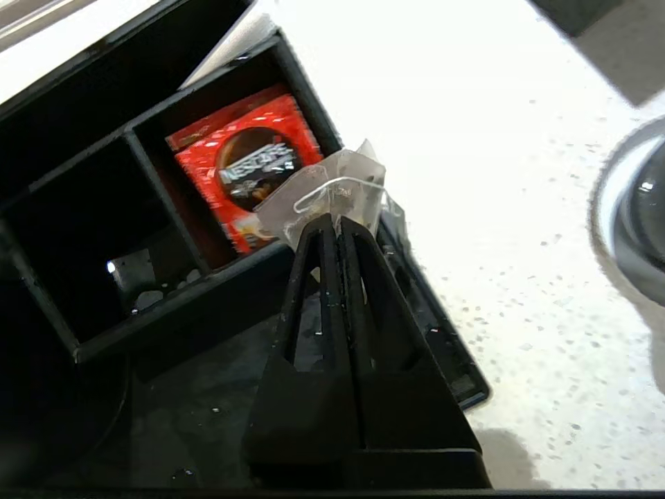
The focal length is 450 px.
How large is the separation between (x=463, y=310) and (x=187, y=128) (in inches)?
7.02

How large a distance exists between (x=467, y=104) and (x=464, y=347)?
0.14m

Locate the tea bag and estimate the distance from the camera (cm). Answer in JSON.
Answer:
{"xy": [331, 193], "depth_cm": 14.6}

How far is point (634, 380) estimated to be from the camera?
248 millimetres

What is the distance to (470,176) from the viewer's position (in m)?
0.27

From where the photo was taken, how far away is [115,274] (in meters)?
0.27

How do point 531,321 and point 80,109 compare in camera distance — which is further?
point 531,321

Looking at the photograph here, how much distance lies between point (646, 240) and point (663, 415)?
0.10 m

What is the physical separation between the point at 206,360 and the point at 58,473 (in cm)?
11.8

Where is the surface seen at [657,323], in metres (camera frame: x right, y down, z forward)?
(0.172, 0.039, 0.249)

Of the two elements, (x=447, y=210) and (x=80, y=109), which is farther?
(x=447, y=210)

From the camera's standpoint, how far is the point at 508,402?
0.833 ft

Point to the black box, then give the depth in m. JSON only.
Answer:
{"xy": [61, 208], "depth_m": 0.220}

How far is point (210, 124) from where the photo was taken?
0.22 m

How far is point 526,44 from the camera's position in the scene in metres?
0.27

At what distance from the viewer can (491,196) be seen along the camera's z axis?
263 millimetres

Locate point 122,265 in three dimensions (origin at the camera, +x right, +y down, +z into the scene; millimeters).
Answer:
(-131, 10, 270)

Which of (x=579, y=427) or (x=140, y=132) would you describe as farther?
(x=579, y=427)

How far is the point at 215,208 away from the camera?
0.24m
